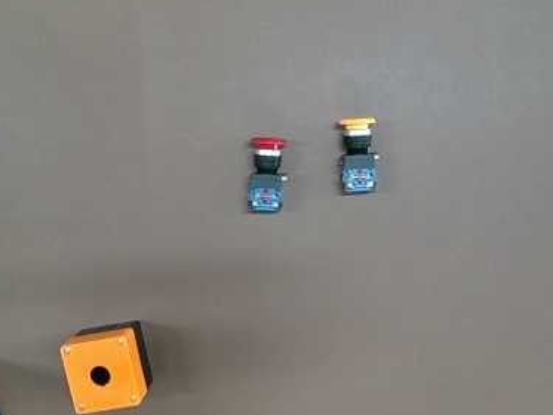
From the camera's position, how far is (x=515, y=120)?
62.4 centimetres

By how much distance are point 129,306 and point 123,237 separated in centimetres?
7.9

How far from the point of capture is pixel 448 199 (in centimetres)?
63.3

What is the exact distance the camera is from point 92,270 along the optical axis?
648 mm

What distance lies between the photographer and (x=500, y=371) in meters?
0.648

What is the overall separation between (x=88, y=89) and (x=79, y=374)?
1.004 ft

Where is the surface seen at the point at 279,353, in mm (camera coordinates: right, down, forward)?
(3, 169, 652)

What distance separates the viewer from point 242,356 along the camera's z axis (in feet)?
2.142

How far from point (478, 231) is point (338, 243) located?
15.5 centimetres

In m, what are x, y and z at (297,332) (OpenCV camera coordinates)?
(0.024, 0.144, 0.649)

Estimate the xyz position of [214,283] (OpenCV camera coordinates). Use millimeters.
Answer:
(-71, 87, 646)

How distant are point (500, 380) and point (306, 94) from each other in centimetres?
39.4

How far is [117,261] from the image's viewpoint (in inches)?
25.43

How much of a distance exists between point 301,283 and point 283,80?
0.223m

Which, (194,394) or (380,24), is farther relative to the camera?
(194,394)

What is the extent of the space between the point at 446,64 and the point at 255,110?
0.685ft

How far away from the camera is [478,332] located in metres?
0.645

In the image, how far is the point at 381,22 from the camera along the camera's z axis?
618mm

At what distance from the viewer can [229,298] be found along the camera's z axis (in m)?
0.647
